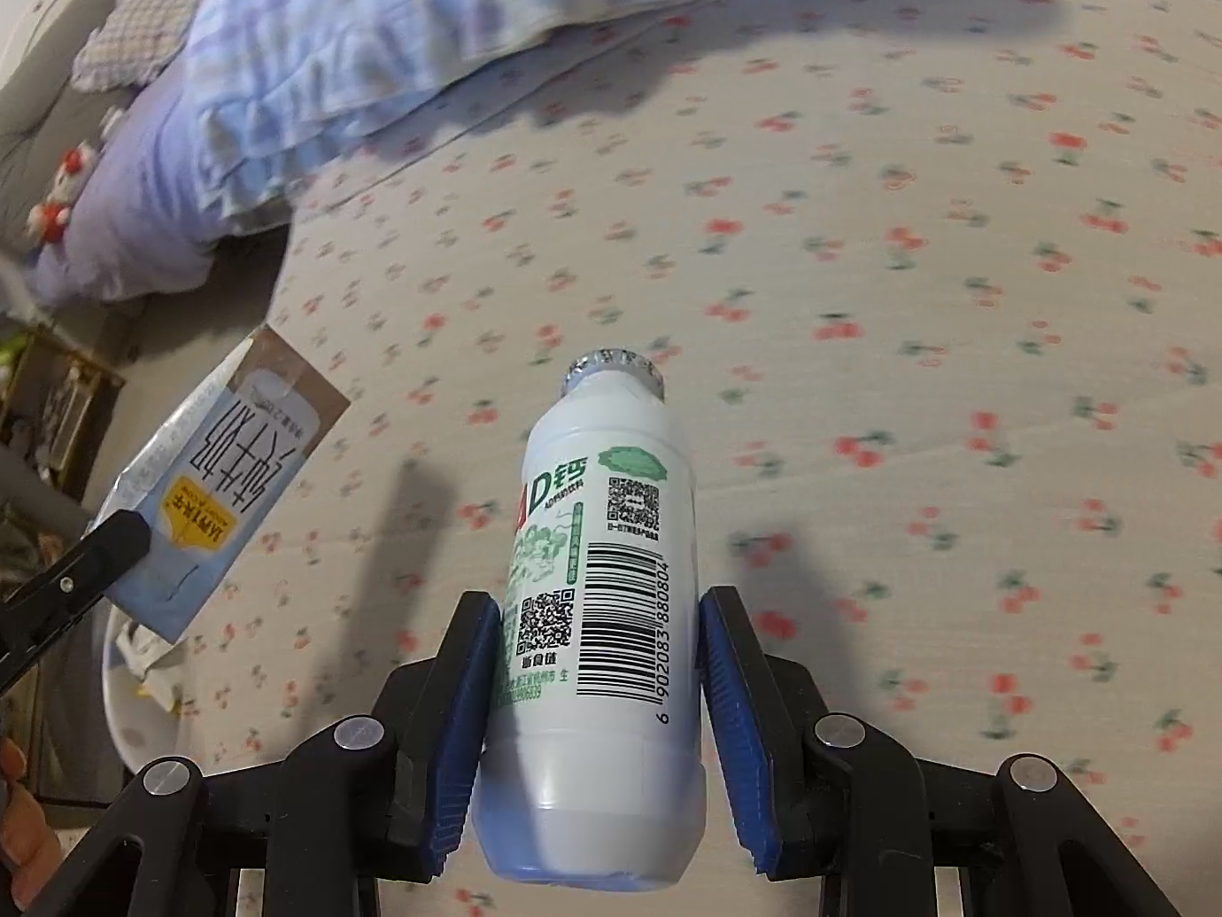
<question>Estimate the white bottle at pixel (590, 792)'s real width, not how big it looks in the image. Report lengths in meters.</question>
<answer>0.03 m</answer>
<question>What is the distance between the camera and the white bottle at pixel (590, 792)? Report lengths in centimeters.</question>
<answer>Estimated at 8 cm.</answer>
